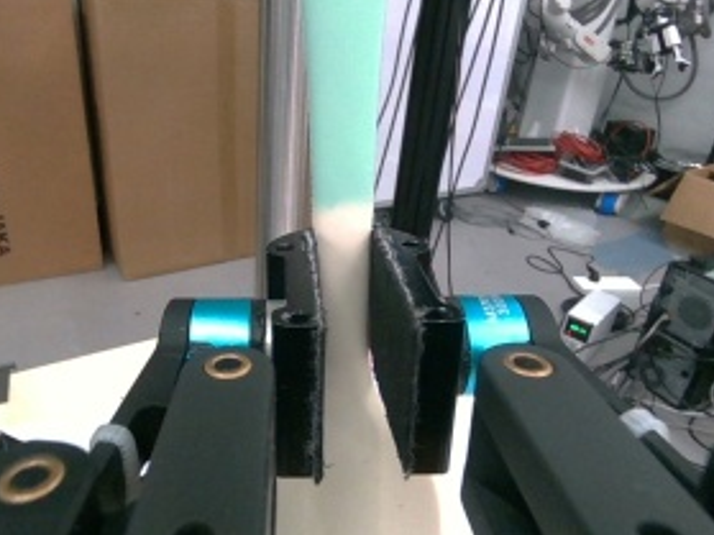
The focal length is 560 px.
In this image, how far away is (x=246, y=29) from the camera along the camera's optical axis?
167.6 cm

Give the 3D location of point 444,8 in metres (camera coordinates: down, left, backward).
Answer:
(-0.558, -0.184, -1.219)

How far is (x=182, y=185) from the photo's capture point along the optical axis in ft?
5.83

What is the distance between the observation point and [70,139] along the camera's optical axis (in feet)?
5.21

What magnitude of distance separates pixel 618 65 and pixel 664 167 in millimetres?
595

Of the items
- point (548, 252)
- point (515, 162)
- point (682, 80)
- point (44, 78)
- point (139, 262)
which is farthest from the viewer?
point (682, 80)

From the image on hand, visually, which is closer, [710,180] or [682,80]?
[710,180]

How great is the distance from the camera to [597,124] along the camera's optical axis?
10.598 feet

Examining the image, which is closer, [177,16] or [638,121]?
[177,16]

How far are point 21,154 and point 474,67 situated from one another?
1645 millimetres

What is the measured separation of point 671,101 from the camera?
3125 millimetres

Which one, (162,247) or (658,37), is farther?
(658,37)

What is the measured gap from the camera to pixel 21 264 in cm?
166.5

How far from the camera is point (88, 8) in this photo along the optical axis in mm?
1450

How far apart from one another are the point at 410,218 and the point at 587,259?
3.714 ft

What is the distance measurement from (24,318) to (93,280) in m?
0.28

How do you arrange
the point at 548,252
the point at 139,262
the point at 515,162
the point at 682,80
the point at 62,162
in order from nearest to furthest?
the point at 62,162 → the point at 139,262 → the point at 548,252 → the point at 515,162 → the point at 682,80

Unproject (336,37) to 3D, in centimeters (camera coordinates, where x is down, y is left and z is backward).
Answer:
(-3.5, 0.3, -8.4)

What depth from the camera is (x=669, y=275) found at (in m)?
1.52

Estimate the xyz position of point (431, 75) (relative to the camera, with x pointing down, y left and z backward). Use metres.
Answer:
(-0.436, -0.164, -1.283)

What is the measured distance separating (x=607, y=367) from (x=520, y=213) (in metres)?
1.16

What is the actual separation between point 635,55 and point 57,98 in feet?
8.13

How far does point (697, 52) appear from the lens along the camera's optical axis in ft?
9.81
